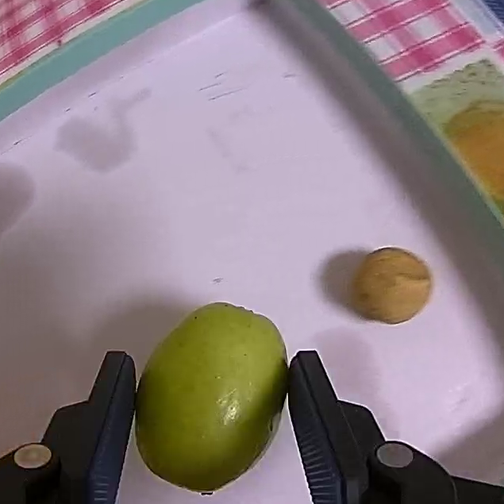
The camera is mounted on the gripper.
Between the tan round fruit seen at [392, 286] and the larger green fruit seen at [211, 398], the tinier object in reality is the tan round fruit.
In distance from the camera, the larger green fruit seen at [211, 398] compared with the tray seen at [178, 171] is closer.
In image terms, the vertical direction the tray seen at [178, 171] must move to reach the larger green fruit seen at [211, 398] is down.
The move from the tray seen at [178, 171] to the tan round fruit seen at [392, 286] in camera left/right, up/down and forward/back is 6.8 cm right, 4.2 cm down and 5.8 cm back.
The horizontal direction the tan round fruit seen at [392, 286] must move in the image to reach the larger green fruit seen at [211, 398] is left.
